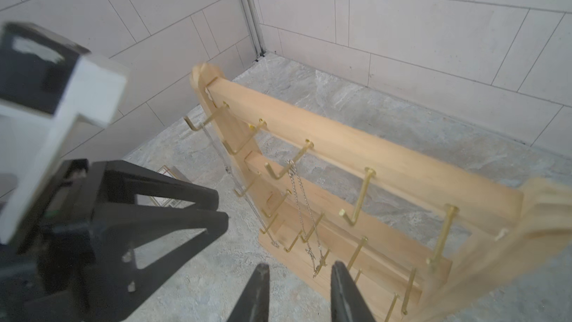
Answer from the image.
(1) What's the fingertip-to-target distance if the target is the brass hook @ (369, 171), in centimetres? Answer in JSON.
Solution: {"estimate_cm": 5.9}
